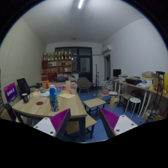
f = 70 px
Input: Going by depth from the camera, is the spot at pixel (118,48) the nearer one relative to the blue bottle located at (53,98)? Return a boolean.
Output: false
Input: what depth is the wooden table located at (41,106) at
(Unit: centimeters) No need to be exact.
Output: Estimated at 51 centimeters.
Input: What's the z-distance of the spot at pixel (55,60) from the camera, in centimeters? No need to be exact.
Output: 328 centimeters, roughly.
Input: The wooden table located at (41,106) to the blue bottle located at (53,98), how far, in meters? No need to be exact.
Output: Approximately 0.22 meters.
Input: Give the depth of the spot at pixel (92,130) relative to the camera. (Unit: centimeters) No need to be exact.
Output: Depth: 81 centimeters.
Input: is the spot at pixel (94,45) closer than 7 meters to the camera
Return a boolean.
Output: true
